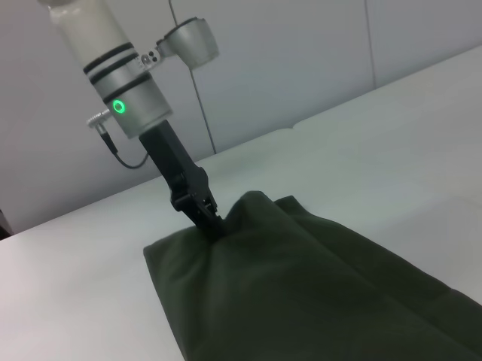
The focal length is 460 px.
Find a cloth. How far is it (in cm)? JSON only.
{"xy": [294, 287], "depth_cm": 46.3}
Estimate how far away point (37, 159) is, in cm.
79.1
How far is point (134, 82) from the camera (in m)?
0.459
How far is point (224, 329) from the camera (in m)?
0.436
